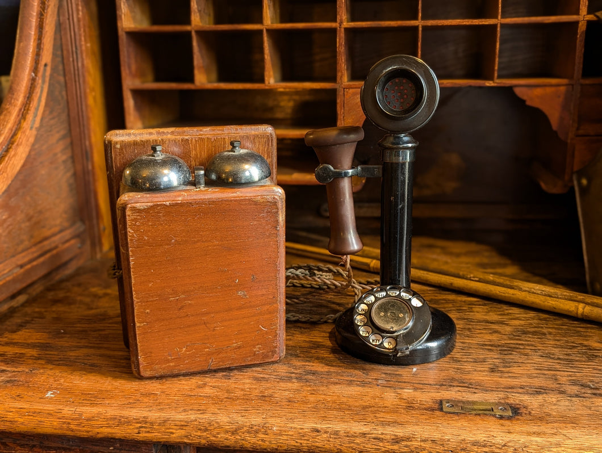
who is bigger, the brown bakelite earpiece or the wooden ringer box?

The wooden ringer box comes out bigger.

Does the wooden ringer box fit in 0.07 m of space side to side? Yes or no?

No.

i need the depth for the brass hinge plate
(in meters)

Roughly 0.826 m.

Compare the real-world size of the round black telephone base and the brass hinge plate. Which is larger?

my pick is the round black telephone base

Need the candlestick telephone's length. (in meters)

Roughly 0.307 m at its longest.

